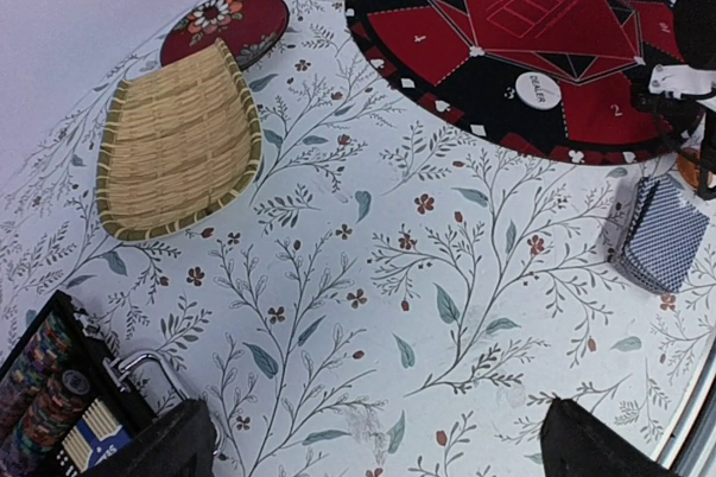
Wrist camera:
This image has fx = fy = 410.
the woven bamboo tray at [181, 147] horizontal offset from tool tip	188 millimeters left.
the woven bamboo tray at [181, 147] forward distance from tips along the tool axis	285 millimeters.
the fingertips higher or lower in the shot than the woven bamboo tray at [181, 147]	Lower.
